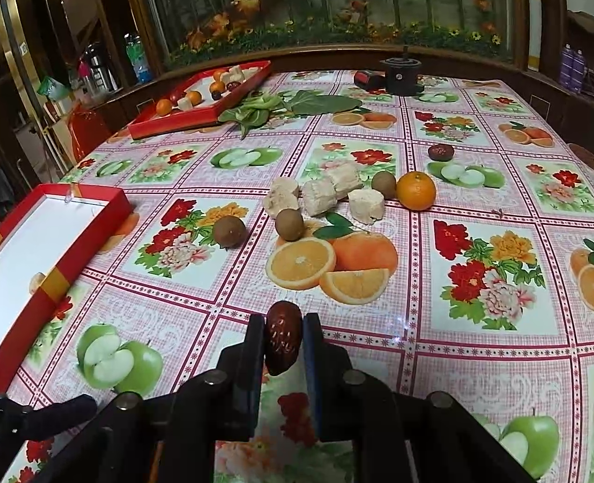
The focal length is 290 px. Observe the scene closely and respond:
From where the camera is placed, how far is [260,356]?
3.58 inches

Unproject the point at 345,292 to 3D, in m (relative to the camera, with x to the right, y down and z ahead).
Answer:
(0.031, 0.032, 0.177)

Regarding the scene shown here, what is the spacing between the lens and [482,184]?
234 mm

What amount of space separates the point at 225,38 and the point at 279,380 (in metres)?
1.445

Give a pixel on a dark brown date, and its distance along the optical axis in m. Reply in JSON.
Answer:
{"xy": [283, 337], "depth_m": 0.112}

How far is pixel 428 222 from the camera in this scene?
210mm

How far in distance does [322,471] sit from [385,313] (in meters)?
0.096

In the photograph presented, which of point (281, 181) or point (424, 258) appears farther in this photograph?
point (281, 181)

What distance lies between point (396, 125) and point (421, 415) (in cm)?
34.9

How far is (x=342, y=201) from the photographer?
0.784 feet

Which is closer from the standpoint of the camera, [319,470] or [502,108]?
[319,470]

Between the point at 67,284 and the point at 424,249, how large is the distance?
0.308m

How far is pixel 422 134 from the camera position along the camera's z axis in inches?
12.34

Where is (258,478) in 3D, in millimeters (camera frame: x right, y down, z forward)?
(-17, 115, 104)

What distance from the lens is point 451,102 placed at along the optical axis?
385mm

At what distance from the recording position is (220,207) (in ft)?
0.836

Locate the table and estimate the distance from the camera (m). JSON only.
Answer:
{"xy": [494, 362], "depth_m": 0.126}

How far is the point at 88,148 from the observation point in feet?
3.878

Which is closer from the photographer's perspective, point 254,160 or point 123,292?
point 123,292

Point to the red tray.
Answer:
(12,335)
